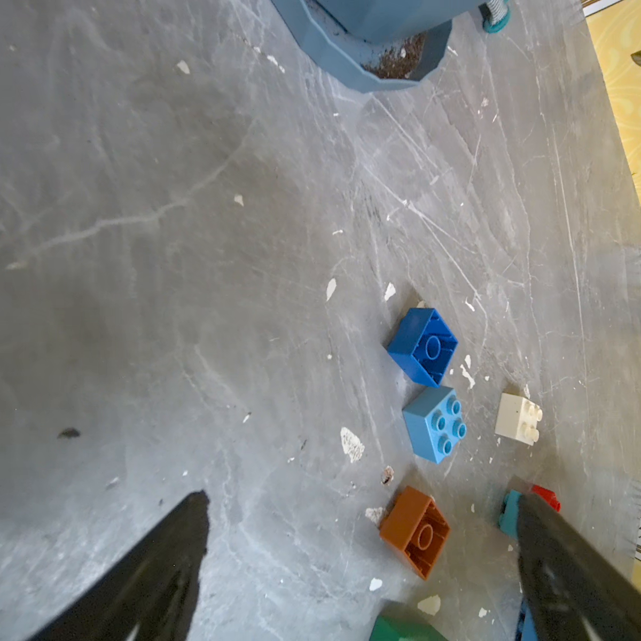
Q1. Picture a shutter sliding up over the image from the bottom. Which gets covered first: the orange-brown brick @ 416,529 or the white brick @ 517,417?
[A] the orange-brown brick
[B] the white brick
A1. [A]

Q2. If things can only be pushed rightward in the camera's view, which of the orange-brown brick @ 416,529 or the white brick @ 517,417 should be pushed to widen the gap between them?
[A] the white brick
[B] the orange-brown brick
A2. [A]

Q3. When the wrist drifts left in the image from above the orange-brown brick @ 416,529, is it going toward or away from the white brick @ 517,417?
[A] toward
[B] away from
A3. [B]

